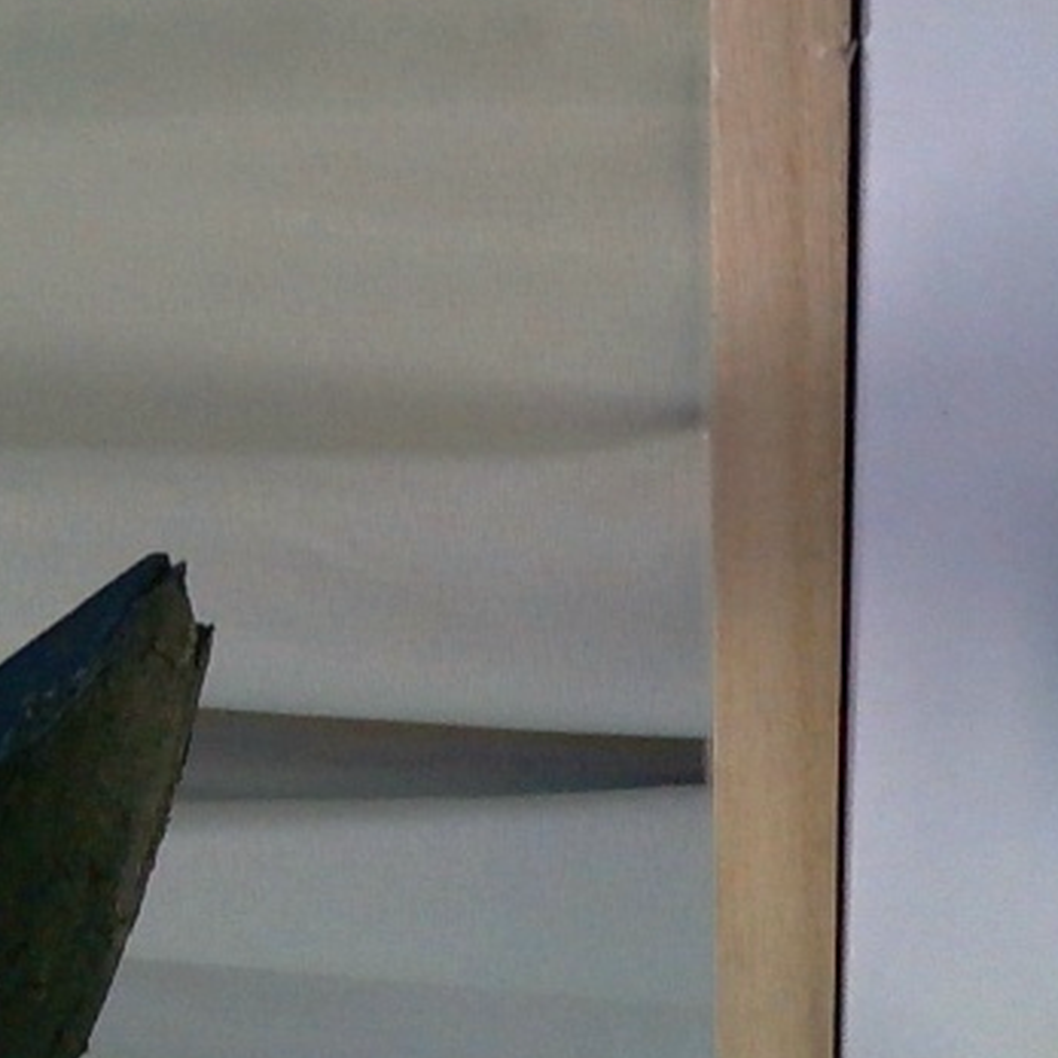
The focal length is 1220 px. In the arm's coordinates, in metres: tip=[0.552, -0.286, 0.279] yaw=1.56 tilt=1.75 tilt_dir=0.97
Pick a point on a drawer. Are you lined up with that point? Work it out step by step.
Drawer: at (1007, 403)
Going straight down, the gripper lands at: (818, 585)
Gap right in the picture: about 0.001 m
Gap up in the picture: about -0.015 m, after correcting for the viewing angle (in raw pixels, the point is above the landing spot)
Picture right, in the arm's axes = (cos(yaw), sin(yaw)) = (cos(1.56), sin(1.56)) = (0.011, 1.000)
Picture up, in the arm's axes = (-sin(yaw), cos(yaw)) = (-1.000, 0.011)
Move = gap right * picture right + gap up * picture up = 0.001 * (0.011, 1.000) + (-0.015) * (-1.000, 0.011) = (0.015, 0.001) m
Goal = tip + move = (0.552, -0.286) + (0.015, 0.001) = (0.567, -0.285) m
Length of the move = sqrt(0.015^2 + 0.001^2) = 0.015 m
Lined up (within 0.02 m)? 0.015 < 0.02, so yes
